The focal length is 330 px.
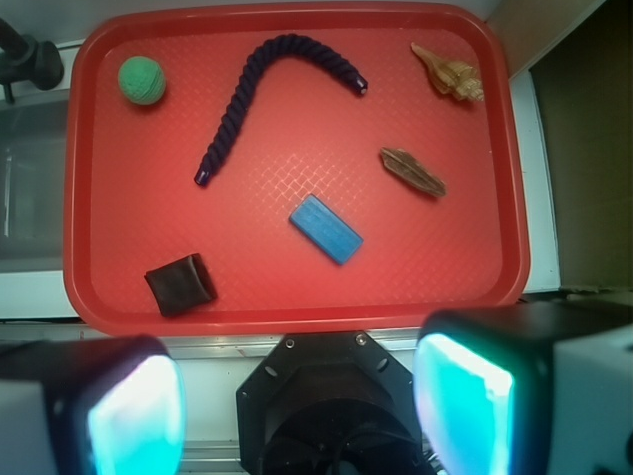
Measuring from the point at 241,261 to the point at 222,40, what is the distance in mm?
209

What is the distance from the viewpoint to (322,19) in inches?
11.90

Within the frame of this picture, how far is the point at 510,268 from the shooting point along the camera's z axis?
11.89 inches

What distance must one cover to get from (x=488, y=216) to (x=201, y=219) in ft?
0.86

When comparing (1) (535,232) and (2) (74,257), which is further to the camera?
(1) (535,232)

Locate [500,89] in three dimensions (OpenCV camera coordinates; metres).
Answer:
(0.174, -0.140, 0.308)

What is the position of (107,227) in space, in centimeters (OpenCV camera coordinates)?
(-18.5, -0.9, 27.9)

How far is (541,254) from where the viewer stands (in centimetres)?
31.4

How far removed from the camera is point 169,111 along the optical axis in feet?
0.95

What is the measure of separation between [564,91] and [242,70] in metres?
0.30

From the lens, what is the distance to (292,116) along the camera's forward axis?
0.987 ft

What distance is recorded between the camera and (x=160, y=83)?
0.916ft

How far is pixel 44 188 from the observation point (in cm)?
28.0

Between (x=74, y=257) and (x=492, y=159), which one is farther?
(x=492, y=159)

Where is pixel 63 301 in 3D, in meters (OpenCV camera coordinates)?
(-0.227, 0.057, 0.273)

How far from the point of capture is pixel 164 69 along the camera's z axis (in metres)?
0.29

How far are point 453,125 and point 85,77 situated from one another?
0.35 meters

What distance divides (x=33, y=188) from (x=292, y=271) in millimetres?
255

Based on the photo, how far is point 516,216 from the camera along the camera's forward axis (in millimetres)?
300

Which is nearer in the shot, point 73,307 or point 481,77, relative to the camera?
point 73,307

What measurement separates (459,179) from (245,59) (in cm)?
22.9
